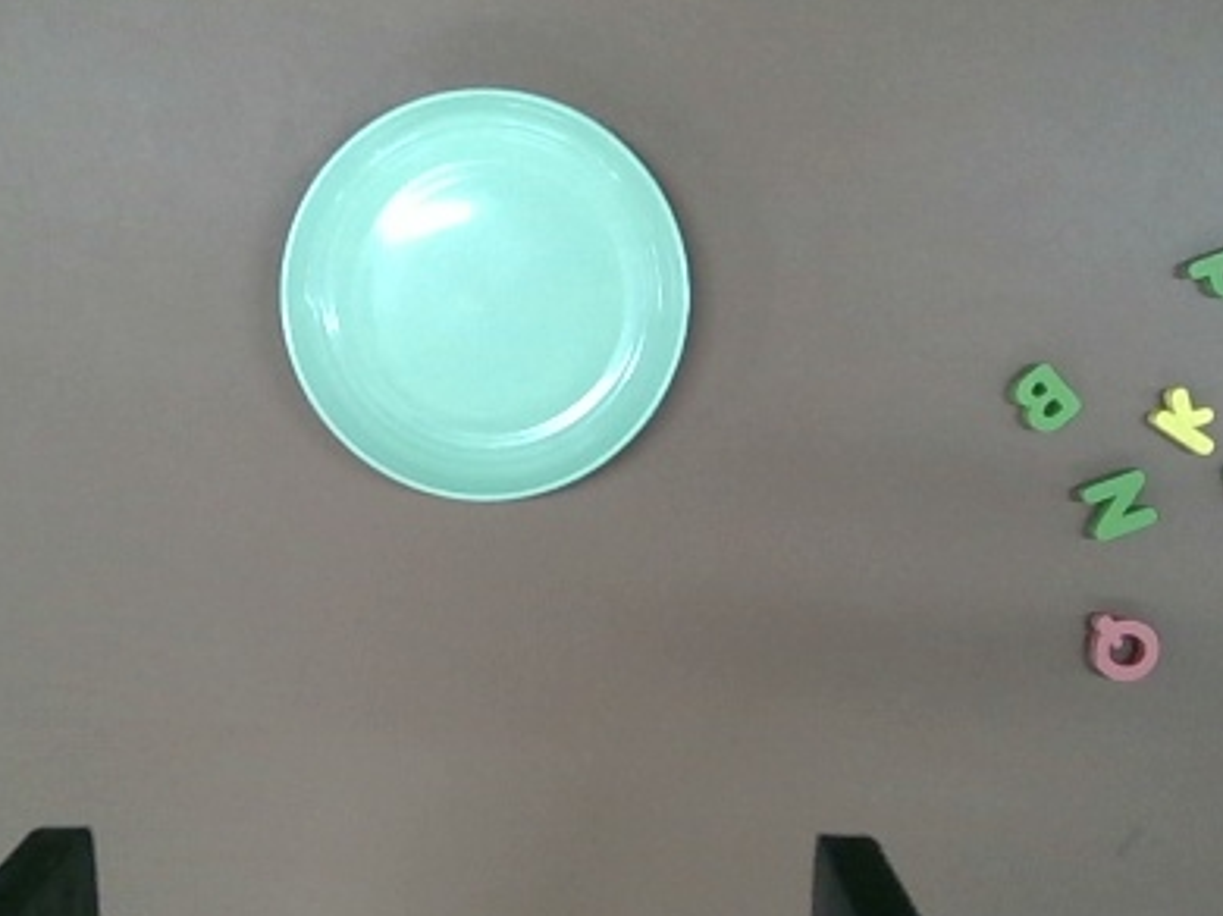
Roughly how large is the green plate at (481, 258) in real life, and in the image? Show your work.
True span ≈ 19.9 cm
Edges: (486, 92), (486, 500)
Apparent span = 500 - 92 = 408 px
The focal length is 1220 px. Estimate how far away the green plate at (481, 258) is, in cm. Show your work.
Distance from the camera = focal length · true span / apparent span = 1220 · 19.9 / 408 = 59.5 cm
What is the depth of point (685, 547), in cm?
63.0
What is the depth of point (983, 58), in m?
0.589
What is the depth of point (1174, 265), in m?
0.600
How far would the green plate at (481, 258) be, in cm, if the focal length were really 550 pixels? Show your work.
Distance from the camera = focal length · true span / apparent span = 550 · 19.9 / 408 = 26.8 cm
